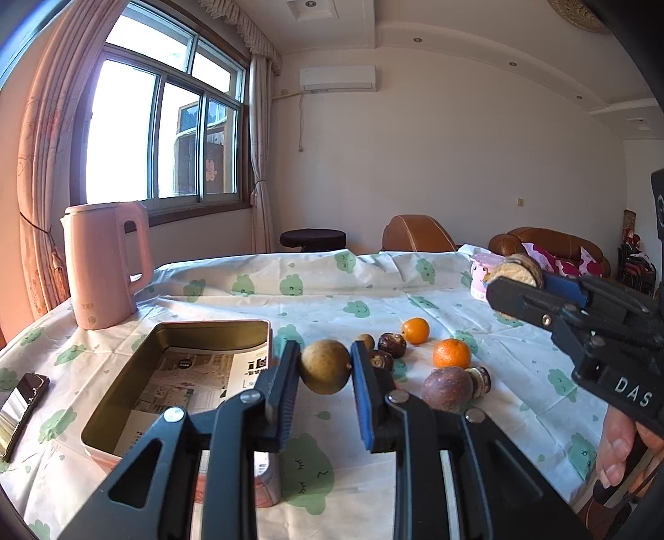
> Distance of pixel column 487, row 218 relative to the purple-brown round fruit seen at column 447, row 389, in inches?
110.2 inches
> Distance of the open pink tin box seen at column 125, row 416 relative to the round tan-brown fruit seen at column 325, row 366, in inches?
8.7 inches
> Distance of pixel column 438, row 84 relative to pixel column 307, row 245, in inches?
90.0 inches
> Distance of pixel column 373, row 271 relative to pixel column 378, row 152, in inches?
88.8 inches
